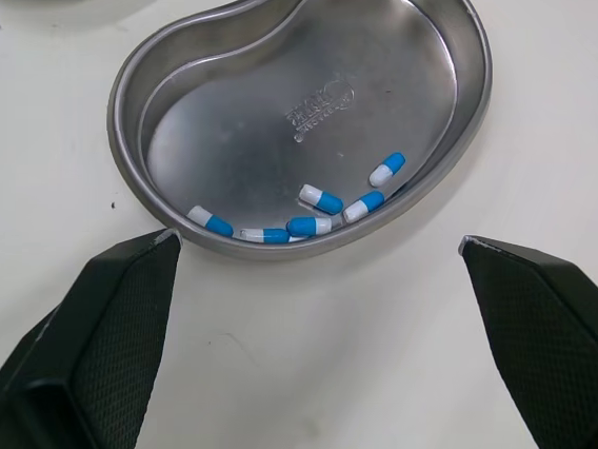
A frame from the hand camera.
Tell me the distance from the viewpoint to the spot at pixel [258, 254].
5.7 inches

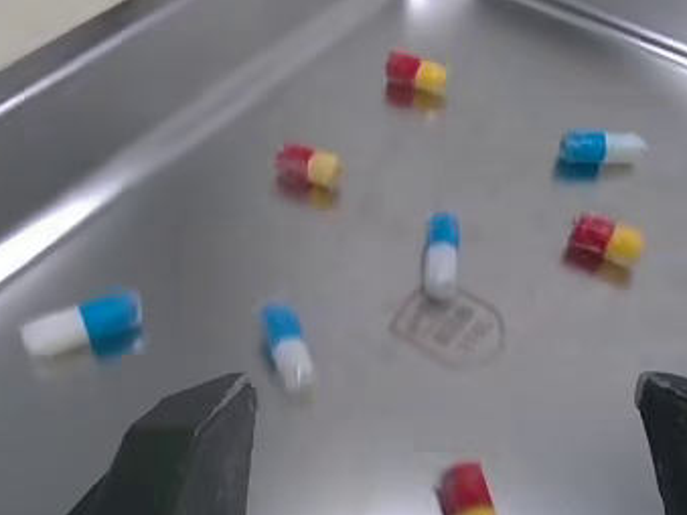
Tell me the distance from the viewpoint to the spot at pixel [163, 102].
8.4 inches

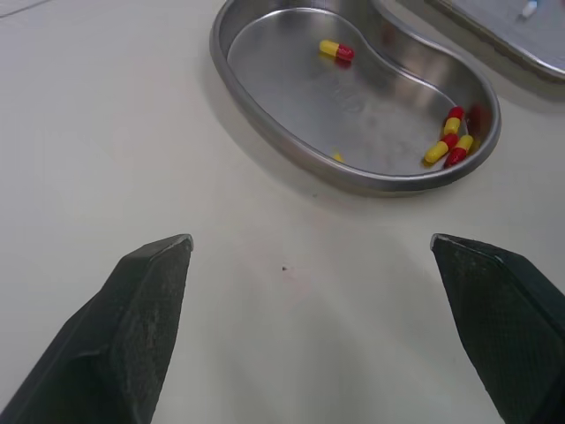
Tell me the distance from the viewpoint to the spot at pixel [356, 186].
6.9 inches

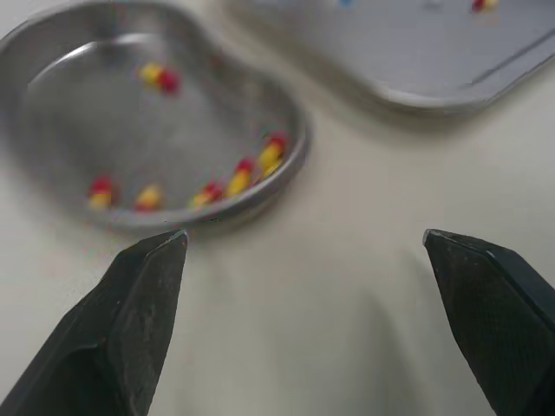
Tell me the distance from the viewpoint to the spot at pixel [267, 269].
5.2 inches

